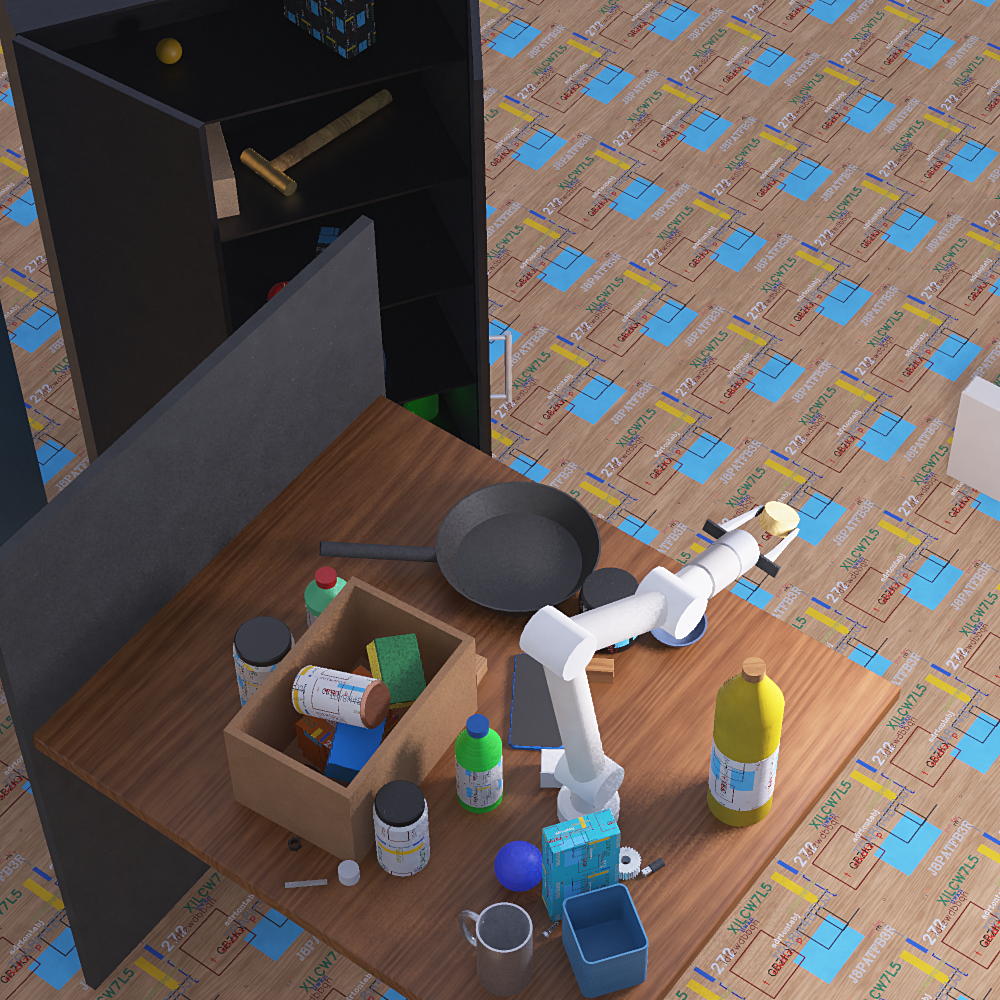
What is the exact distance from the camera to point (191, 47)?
405.6cm

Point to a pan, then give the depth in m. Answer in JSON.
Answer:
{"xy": [505, 547], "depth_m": 3.799}

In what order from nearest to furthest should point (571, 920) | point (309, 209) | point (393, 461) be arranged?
1. point (571, 920)
2. point (393, 461)
3. point (309, 209)

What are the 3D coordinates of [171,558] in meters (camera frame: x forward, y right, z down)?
(3.695, -0.468, 0.083)

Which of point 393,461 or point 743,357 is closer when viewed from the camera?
point 393,461

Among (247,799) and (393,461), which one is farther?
(393,461)

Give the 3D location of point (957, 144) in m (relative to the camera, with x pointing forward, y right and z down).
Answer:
(5.367, 0.947, -0.736)

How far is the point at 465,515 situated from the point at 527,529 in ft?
0.309

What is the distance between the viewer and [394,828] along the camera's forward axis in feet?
11.034

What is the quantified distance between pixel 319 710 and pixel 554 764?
0.332 m

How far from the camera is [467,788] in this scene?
3.476 metres

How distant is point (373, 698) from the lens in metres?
3.418

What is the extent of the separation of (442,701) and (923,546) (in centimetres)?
149.5

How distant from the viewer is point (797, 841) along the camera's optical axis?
14.159 feet

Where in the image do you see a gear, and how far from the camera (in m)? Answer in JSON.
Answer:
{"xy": [632, 865], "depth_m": 3.443}

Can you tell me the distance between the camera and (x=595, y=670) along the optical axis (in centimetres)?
363.0

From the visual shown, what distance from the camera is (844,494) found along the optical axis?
4.783m

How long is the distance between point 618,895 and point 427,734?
13.54 inches

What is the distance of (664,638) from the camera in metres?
3.691
